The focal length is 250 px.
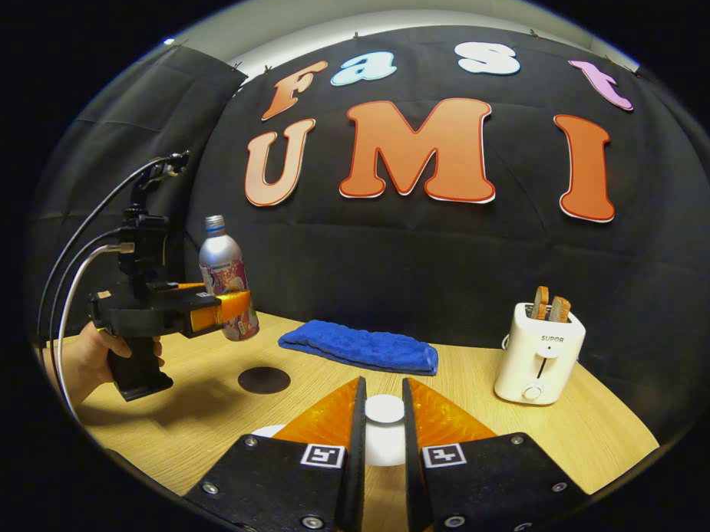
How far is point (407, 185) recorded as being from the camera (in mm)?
508

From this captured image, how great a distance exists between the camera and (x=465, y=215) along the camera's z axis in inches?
18.32

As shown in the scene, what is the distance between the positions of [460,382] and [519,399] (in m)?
0.129

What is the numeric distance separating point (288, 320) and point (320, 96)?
797 millimetres

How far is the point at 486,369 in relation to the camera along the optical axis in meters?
0.422

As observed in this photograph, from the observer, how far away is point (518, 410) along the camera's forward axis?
265 millimetres

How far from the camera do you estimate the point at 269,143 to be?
2.234 ft

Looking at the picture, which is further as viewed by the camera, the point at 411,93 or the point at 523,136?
the point at 411,93

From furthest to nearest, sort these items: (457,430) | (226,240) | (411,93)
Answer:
(411,93) > (226,240) > (457,430)

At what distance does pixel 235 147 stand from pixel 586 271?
46.10 inches

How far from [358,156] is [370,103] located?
19.5 centimetres

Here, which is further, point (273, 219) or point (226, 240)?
point (273, 219)

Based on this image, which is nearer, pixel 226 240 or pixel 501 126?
pixel 226 240

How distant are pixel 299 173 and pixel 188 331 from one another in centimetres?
55.4

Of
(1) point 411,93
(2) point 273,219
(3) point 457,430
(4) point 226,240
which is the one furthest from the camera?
(2) point 273,219

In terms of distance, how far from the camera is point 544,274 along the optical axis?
1.348 ft

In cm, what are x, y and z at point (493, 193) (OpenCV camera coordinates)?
(27.9, -17.2, 42.5)

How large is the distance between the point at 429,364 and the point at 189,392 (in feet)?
1.452

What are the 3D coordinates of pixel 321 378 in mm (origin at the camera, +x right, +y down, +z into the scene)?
(-66, 231, 404)

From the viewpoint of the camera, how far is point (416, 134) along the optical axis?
1.566 feet

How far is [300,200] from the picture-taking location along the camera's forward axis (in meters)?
0.634

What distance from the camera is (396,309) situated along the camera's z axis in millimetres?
573

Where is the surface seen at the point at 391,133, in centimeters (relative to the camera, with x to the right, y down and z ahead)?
(7.7, -35.9, 50.5)
